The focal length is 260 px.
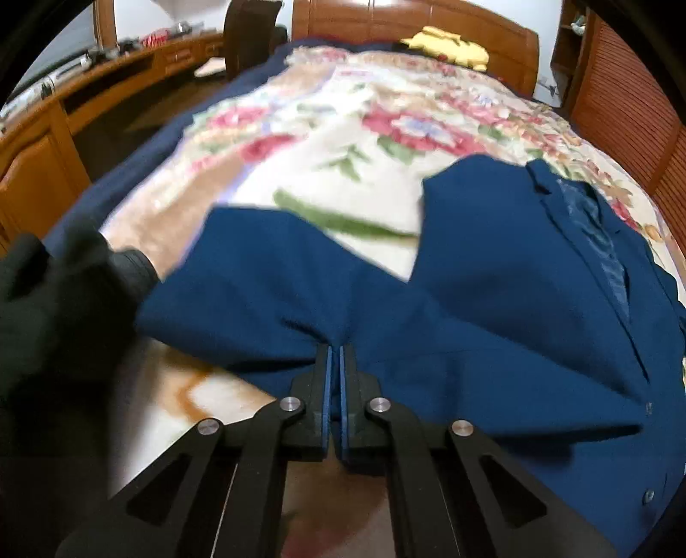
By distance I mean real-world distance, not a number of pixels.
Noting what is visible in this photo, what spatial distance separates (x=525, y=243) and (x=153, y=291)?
0.247m

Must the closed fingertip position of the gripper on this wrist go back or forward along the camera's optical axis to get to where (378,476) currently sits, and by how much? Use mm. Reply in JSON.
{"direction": "back", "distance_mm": 35}

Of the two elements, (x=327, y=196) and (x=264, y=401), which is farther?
(x=327, y=196)

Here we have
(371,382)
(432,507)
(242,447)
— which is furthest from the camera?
(371,382)

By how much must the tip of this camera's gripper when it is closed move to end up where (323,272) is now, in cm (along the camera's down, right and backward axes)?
(-4.4, -0.7, -0.5)

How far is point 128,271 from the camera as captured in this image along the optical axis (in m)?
0.108

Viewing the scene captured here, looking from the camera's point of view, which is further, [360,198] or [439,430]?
[360,198]

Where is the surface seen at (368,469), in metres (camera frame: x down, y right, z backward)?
(0.078, 0.014, -0.096)

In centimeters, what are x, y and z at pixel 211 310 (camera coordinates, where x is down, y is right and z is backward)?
(1.0, -6.0, -11.7)

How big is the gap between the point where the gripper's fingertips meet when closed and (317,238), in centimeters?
6.7

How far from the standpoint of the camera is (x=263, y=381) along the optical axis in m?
0.113

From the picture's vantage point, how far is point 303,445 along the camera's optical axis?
0.203 ft

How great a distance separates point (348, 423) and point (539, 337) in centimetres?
12.6

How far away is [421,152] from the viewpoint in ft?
0.837

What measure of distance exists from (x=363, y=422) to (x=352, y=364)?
2.8 cm

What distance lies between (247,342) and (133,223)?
0.575ft

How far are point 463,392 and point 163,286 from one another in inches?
6.20

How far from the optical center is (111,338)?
99 mm

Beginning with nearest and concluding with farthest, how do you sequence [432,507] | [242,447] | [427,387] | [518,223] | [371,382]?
[432,507] → [242,447] → [371,382] → [427,387] → [518,223]

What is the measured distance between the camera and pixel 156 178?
0.724 feet

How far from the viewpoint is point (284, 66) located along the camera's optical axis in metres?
0.589

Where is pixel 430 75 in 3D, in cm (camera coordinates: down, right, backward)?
(-72.9, 31.8, -64.1)

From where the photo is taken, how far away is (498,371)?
10.9cm

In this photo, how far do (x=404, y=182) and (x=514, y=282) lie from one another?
0.420 feet

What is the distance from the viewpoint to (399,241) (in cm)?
17.2

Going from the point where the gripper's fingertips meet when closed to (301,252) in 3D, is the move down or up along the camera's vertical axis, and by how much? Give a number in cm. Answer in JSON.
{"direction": "up", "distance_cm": 5.5}
